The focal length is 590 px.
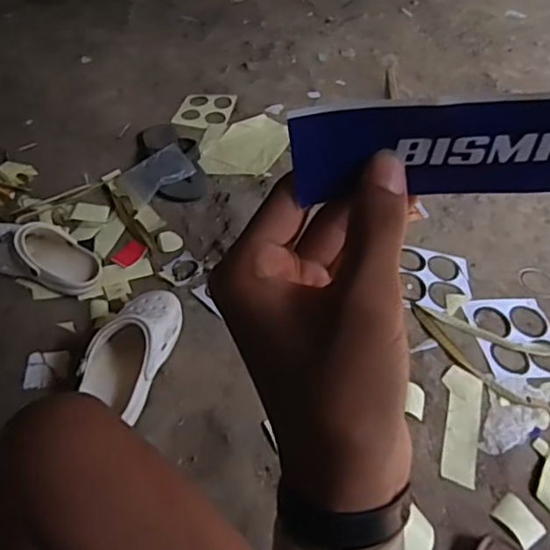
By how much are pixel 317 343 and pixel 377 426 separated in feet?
0.108

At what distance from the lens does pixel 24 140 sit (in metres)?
1.221

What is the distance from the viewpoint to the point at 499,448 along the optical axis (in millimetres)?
857

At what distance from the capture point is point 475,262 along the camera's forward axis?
1077 millimetres

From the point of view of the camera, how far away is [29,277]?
0.977 meters

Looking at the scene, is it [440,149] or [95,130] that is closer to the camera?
[440,149]

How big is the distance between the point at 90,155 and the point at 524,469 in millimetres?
950

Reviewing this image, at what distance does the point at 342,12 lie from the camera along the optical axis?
1.754 meters

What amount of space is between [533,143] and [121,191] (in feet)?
3.367

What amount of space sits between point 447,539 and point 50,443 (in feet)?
1.633

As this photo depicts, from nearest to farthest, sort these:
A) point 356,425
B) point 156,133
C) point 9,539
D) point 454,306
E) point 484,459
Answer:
point 356,425 → point 9,539 → point 484,459 → point 454,306 → point 156,133

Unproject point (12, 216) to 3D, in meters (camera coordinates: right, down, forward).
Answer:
(-0.501, -0.114, 1.088)

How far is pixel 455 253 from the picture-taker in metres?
1.087

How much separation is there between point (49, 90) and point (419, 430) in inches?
43.29

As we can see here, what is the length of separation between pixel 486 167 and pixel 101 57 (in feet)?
4.772

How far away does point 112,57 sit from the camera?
1.488 metres

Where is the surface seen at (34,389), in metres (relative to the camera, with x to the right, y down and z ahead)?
(-0.337, 0.152, 0.841)

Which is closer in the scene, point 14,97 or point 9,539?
point 9,539

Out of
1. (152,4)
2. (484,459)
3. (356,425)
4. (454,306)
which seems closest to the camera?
(356,425)

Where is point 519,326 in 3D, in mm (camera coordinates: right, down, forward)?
(380, 69, 994)

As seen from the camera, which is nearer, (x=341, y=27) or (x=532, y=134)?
(x=532, y=134)

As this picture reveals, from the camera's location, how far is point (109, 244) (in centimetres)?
107.6

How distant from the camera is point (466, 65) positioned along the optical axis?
1.562 metres
